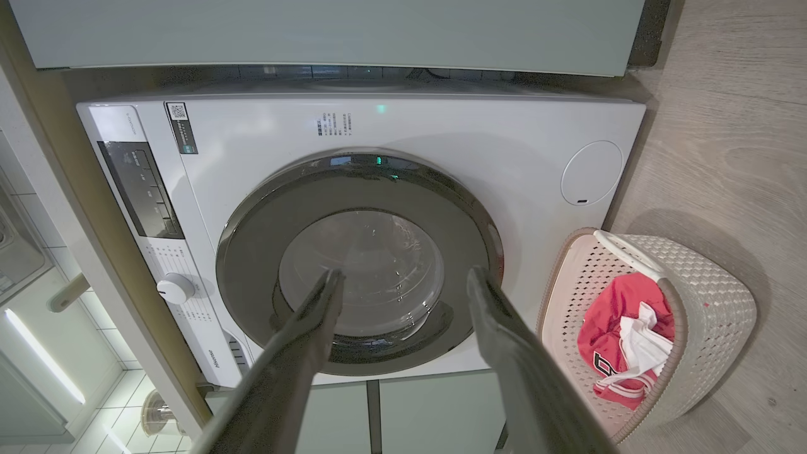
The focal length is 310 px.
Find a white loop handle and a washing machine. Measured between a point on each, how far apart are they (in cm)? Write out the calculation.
White loop handle: pixel (645, 265), depth ≈ 35.2 cm
Washing machine: pixel (401, 181), depth ≈ 43.2 cm
Difference across the image ≈ 30.4 cm
Depth difference = 43.2 − 35.2 = 8.0 cm
Straight-line distance = √(difference across the image² + depth difference²) = √(30.4² + 8.0²) = 31.4 cm
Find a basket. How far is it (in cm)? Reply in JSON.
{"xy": [710, 300], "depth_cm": 32.6}
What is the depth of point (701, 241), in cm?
42.6
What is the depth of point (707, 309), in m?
0.320
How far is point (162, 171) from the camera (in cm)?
42.6
